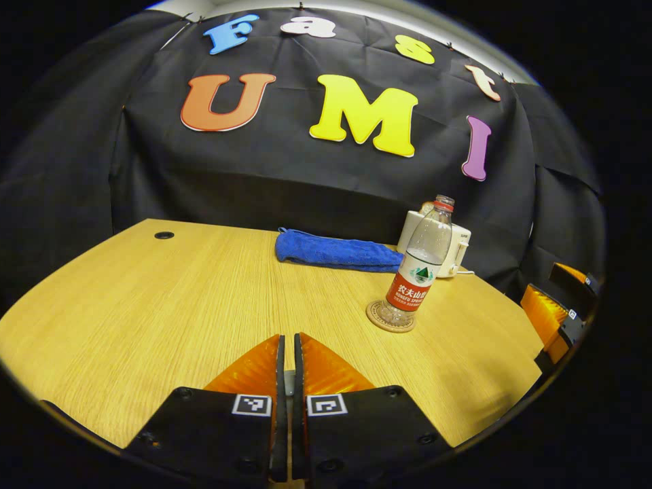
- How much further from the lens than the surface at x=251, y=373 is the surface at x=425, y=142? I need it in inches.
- 20.2 in
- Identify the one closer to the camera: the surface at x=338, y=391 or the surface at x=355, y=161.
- the surface at x=338, y=391
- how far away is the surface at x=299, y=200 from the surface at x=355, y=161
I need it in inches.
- 8.5 in
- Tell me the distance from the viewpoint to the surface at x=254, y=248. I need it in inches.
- 19.1 in
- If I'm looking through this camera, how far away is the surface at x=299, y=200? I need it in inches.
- 24.0 in
